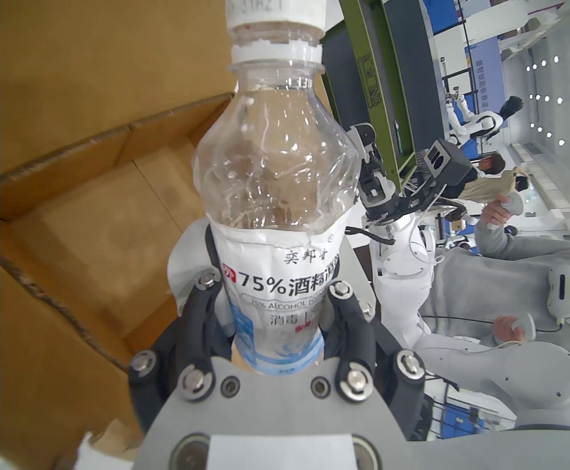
Q: Which is closer: the bottle at (275, 177), the spot at pixel (380, 283)? Reply in plain English.
A: Looks like the bottle at (275, 177).
Q: Guess how far the spot at pixel (269, 77) is from the lens. Reply in plain English.
A: Estimated at 0.06 metres.
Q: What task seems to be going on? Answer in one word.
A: Packing
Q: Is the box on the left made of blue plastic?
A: No, it's brown cardboard.
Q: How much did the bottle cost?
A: The photo doesn't show what the bottle cost.
Q: distance camera the spot at pixel (138, 395)
Reply in plain English.
A: About 0.06 metres.
